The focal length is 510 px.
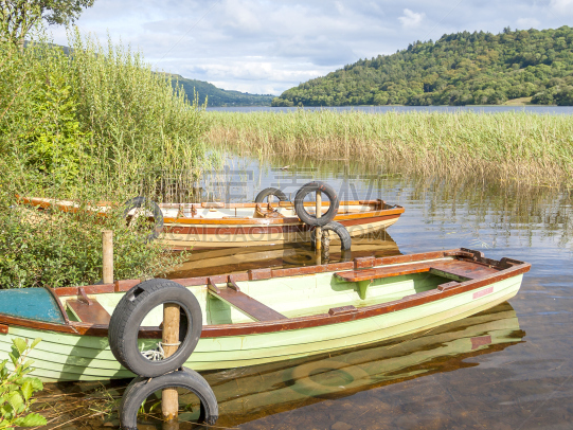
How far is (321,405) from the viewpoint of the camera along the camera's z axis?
514 centimetres

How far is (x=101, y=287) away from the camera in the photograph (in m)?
5.65

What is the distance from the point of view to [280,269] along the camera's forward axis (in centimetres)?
676

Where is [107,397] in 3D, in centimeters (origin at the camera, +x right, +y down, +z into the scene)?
(-173, 176, 490)

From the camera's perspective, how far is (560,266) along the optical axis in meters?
9.72

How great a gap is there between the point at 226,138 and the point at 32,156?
712 inches

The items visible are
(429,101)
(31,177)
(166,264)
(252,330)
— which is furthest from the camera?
(429,101)

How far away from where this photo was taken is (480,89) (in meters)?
58.0

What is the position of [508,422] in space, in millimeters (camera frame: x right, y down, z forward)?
(2083, 1943, 4980)

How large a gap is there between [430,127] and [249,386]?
17.8 metres

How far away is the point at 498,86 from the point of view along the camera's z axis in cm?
5701

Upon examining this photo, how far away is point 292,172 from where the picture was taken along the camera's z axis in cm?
2051

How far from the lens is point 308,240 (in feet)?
37.0

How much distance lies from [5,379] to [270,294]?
14.8 feet

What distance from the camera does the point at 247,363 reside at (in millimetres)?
5554

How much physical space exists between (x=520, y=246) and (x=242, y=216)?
19.6 ft

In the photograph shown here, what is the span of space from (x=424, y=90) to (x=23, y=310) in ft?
211

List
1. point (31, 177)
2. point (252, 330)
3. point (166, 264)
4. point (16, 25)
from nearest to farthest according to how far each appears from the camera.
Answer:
point (252, 330), point (31, 177), point (166, 264), point (16, 25)

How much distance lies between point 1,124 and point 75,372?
10.8 ft

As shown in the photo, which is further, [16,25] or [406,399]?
[16,25]

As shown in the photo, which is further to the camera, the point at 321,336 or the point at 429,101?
the point at 429,101

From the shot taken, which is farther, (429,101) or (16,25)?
(429,101)

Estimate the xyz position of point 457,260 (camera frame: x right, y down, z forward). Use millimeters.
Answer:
(2705, 714, 8351)
